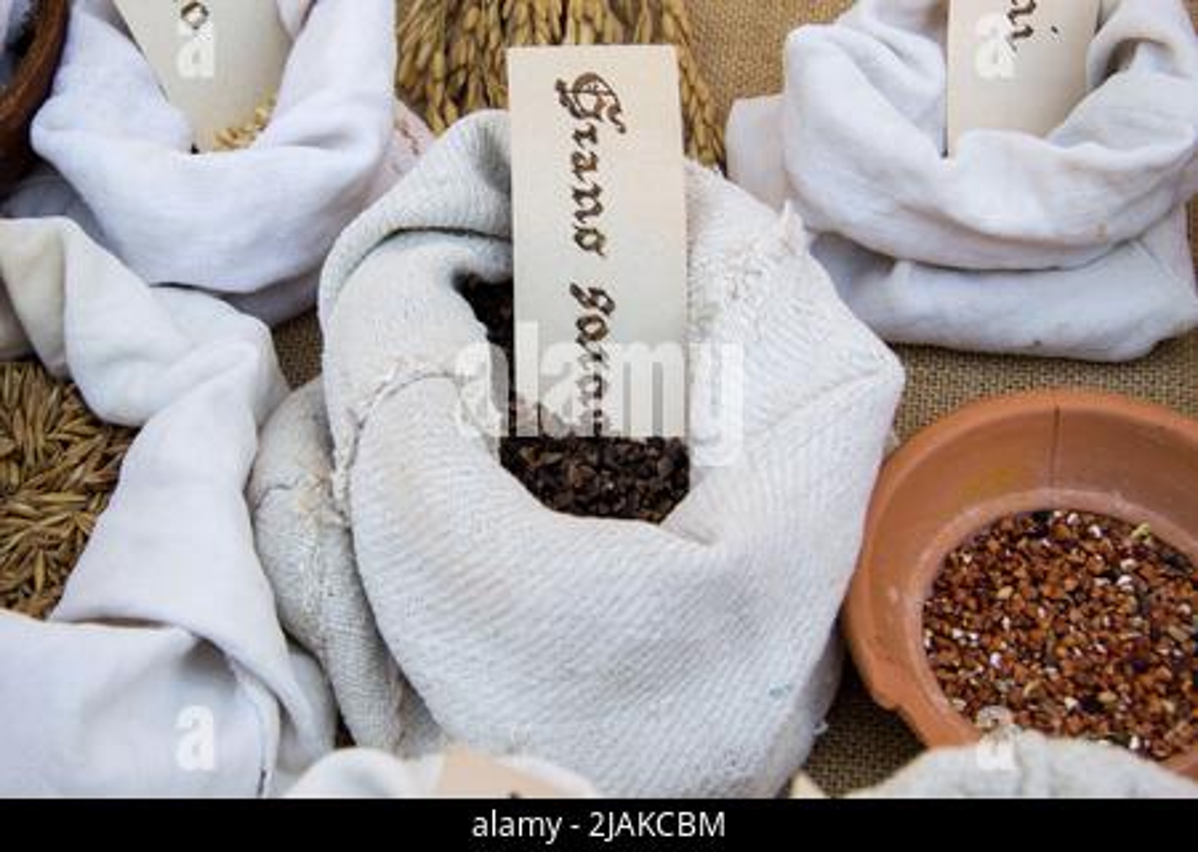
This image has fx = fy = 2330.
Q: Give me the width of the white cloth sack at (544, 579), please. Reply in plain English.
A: It measures about 19.6cm.
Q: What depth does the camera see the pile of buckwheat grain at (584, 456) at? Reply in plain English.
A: 79.7cm from the camera.
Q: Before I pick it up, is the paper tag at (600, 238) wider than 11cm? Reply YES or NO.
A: NO
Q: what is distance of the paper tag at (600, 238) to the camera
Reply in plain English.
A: Close to 78.5cm.
